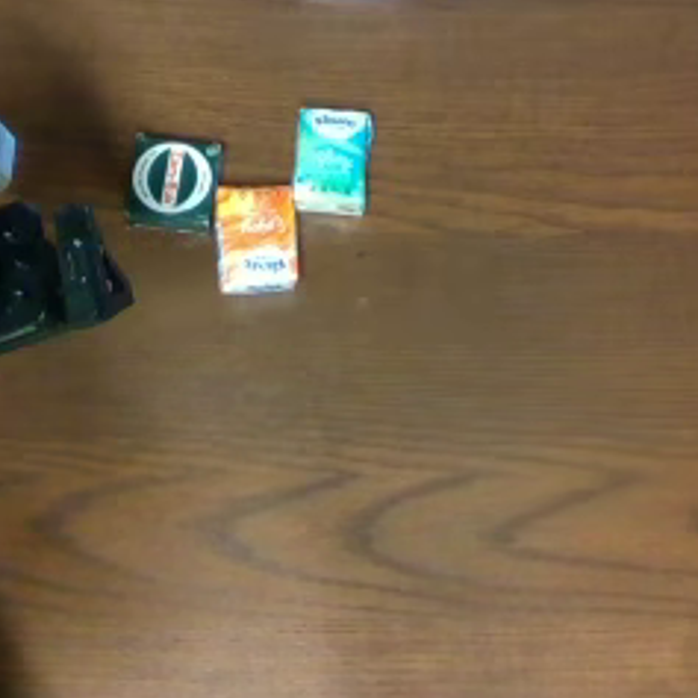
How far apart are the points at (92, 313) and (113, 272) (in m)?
0.064
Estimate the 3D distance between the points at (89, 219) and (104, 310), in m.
0.050
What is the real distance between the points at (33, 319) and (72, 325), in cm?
2.2
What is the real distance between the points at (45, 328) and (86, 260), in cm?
4.1
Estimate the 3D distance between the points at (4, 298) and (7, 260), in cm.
2.0
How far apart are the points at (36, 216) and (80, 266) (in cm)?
3.4
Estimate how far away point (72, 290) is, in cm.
68.3
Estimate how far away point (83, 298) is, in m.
0.679
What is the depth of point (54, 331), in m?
0.675
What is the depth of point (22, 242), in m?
0.675
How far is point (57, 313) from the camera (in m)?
0.681
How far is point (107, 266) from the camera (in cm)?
73.2
